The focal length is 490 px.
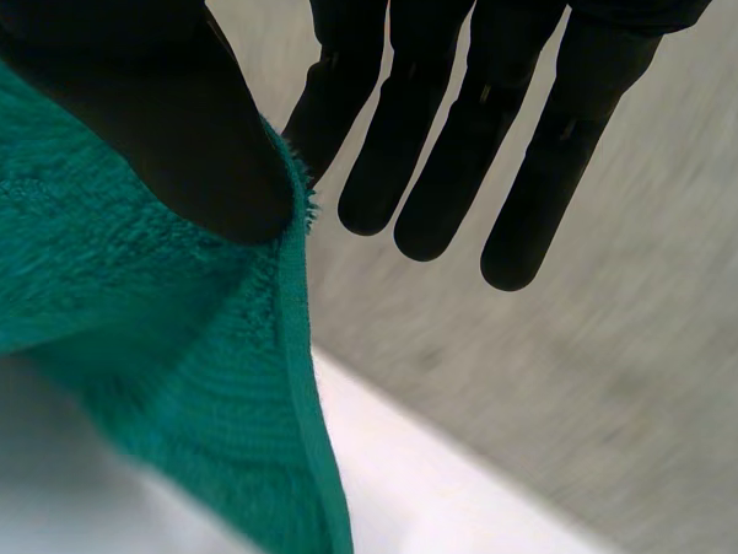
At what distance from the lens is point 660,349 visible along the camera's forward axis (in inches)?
19.02

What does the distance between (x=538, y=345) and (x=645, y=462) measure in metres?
0.155

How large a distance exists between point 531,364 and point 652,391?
118mm

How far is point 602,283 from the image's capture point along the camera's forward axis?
19.63 inches

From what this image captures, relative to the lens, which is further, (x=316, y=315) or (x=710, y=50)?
(x=316, y=315)

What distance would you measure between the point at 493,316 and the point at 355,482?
240 mm

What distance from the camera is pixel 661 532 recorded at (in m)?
0.495

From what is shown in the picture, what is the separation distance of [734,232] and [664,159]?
9.3cm

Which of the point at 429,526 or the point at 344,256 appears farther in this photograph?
the point at 344,256

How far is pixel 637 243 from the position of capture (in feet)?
1.590

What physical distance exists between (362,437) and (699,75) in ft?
1.537

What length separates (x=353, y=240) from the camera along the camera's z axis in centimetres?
58.8

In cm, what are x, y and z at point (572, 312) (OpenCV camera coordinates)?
(21.3, 3.7, 51.0)

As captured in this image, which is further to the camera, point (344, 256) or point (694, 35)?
point (344, 256)

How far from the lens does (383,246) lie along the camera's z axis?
1.889ft

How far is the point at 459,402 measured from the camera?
0.555 metres

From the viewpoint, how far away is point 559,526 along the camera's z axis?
1.676 feet

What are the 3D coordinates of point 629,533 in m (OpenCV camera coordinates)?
(0.270, 0.267, 0.505)

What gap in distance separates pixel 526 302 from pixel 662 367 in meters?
0.144

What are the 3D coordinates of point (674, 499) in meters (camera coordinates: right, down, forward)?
(0.307, 0.223, 0.489)

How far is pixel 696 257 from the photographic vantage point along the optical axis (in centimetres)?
46.7
